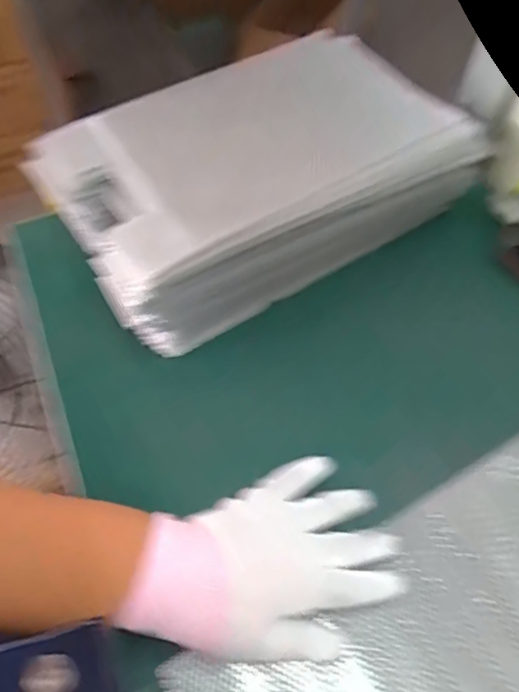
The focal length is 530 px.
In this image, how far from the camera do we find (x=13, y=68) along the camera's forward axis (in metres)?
1.42

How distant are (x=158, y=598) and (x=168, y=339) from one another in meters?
0.21

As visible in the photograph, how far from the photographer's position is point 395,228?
0.53 meters

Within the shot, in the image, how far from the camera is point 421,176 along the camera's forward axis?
1.581ft

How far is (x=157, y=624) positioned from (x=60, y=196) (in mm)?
365

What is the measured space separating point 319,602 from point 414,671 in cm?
7.1

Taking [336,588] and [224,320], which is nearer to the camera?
[336,588]

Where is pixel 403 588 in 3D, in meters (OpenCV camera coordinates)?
(0.095, 0.159, 0.351)

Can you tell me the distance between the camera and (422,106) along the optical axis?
55.2 cm

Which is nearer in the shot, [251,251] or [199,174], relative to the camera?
[251,251]

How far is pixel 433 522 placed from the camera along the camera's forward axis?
37.3 cm

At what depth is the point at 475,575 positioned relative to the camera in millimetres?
357

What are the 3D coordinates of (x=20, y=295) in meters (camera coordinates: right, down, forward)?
(-0.323, -0.068, 0.724)

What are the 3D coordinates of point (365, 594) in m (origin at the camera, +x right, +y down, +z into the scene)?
(0.068, 0.159, 0.342)

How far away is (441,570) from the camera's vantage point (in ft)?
1.18

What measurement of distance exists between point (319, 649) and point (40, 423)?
1.806 ft

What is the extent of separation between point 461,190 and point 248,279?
251 millimetres

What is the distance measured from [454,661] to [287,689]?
104mm

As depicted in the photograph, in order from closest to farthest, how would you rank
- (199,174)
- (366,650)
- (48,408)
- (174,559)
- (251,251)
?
(174,559), (366,650), (251,251), (199,174), (48,408)

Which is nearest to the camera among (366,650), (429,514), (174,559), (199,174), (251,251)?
(174,559)

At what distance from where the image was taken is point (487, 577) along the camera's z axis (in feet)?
1.17

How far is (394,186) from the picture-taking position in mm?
474
